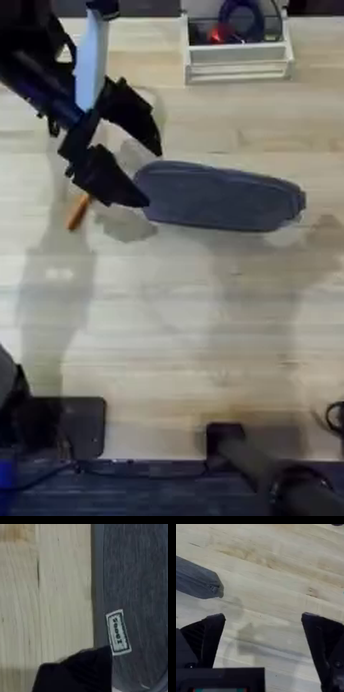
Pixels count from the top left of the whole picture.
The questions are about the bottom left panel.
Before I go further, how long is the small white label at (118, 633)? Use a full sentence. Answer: In real life, the small white label at (118, 633) is about 3.8 centimetres long.
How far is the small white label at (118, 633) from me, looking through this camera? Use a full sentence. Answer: Seen from the camera, the small white label at (118, 633) lies at a depth of 22.5 centimetres.
